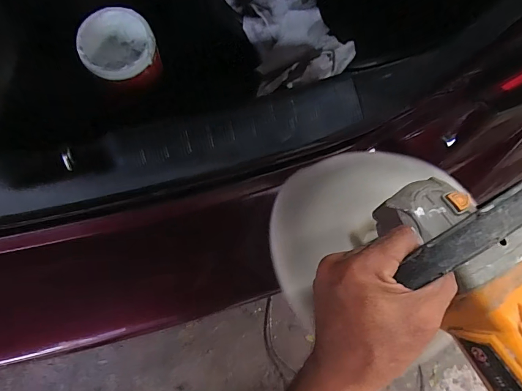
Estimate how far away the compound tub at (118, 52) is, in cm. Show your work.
Edge pixels: (76, 47), (157, 47)
True size ~ 12.2 cm
Apparent size = 157 - 76 = 81 px
Focal length ~ 360 px
Distance from the camera = focal length * true size / apparent size = 360 * 12.2 / 81 = 54.2 cm
